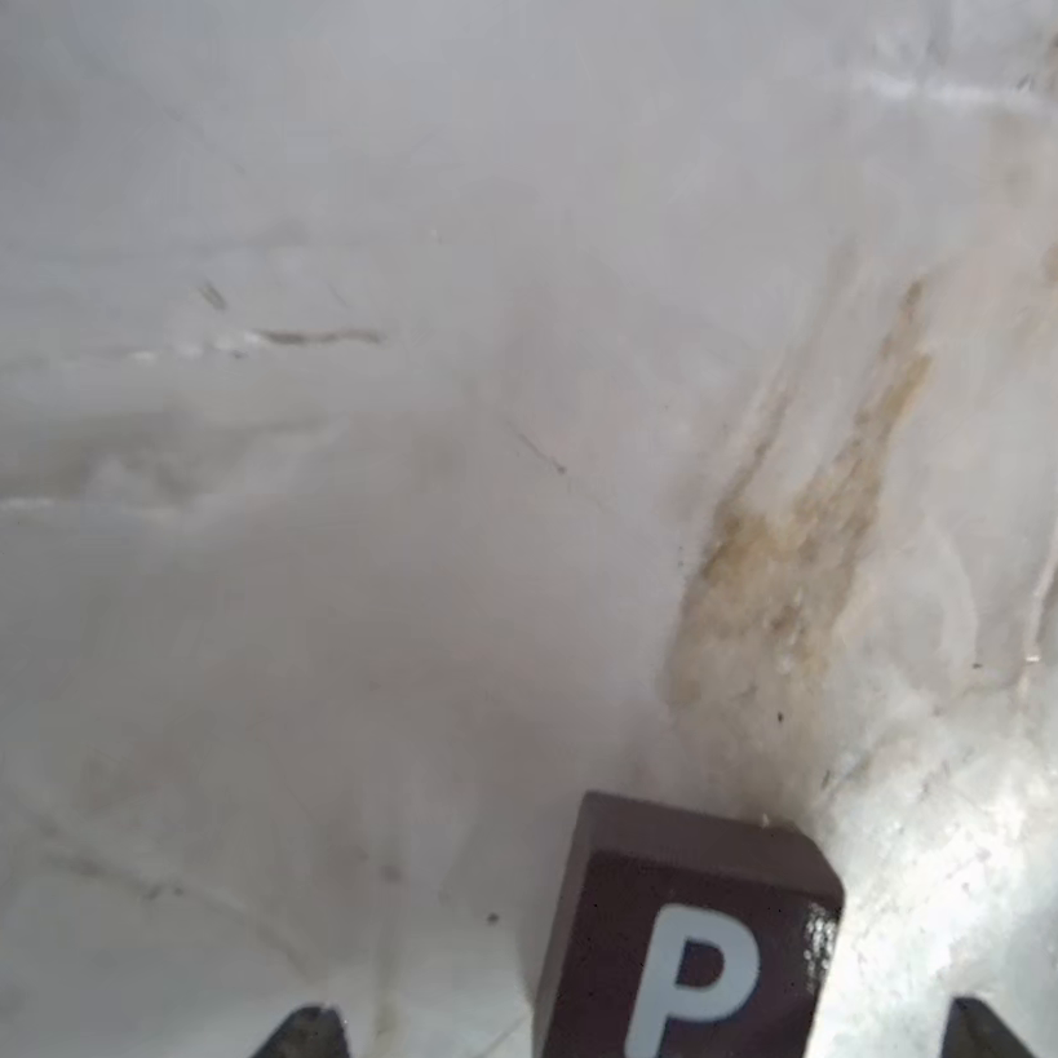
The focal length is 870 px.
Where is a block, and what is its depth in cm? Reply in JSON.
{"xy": [698, 908], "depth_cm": 9.7}
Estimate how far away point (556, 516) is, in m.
0.103
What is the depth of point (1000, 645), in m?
0.112
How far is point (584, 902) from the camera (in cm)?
9.6
